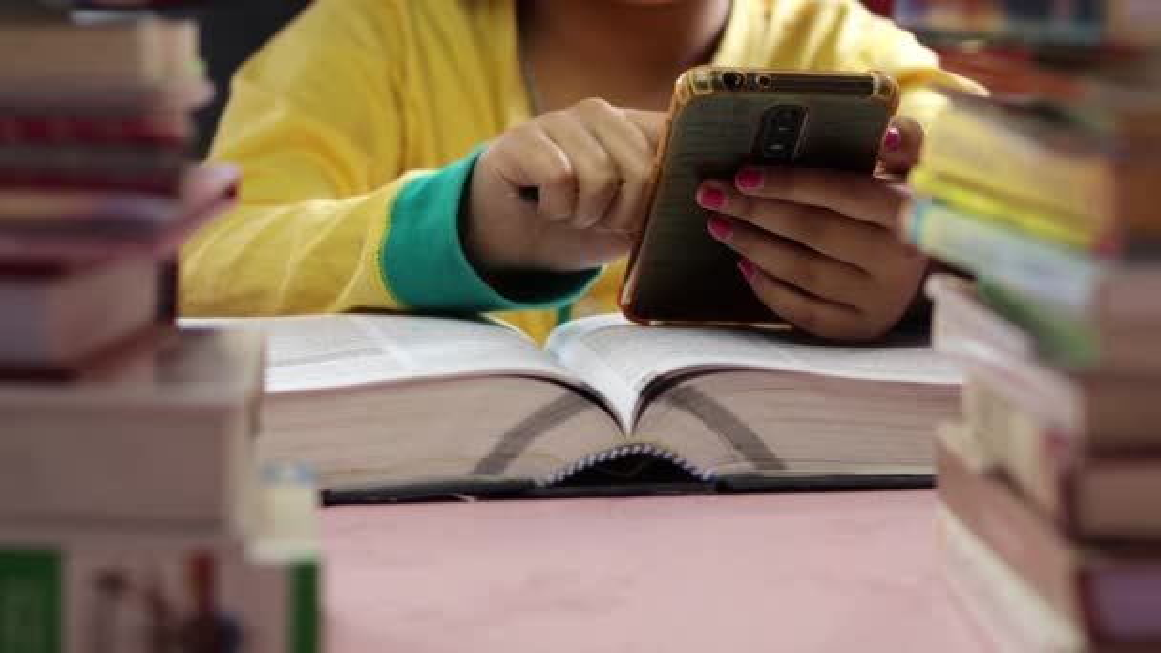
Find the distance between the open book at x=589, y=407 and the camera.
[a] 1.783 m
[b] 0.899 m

[b]

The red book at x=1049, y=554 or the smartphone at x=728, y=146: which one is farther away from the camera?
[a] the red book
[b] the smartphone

[b]

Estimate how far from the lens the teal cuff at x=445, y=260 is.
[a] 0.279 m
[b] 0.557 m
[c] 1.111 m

[c]

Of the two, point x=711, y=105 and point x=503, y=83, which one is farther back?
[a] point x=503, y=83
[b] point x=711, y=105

[a]

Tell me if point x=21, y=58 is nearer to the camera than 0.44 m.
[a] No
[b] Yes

[a]

